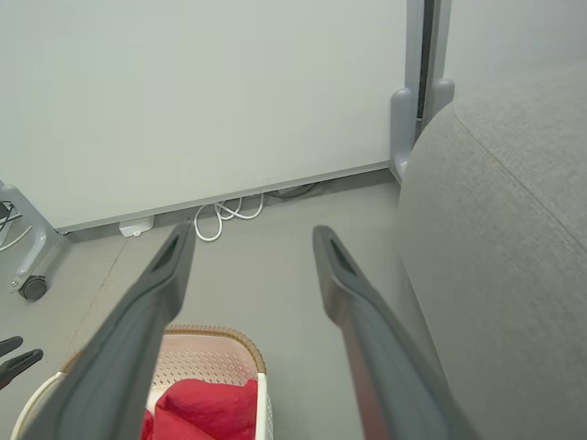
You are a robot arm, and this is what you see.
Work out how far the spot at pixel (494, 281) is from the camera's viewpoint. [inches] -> 9.1
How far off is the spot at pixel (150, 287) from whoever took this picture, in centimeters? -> 7.3
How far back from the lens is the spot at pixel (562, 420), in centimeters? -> 17.0
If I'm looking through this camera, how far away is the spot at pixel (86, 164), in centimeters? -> 64.8
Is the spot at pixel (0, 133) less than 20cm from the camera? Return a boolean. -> false
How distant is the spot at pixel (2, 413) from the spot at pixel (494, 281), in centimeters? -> 80.7
